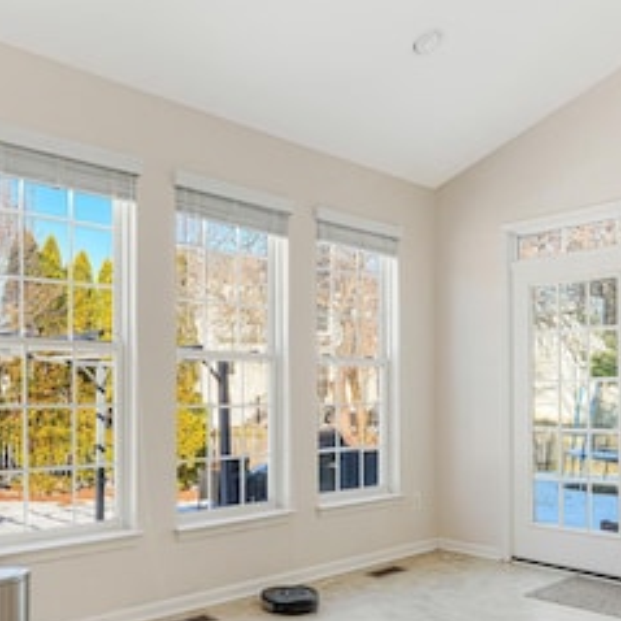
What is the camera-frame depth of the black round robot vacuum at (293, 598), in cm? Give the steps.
Edges: (260, 599), (320, 599)
Actual size parallel to the image plane ~ 32.7 cm
Apparent size = 320 - 260 = 60 px
Focal length ~ 730 px
Depth = focal length * actual size / apparent size = 730 * 32.7 / 60 = 397.9 cm
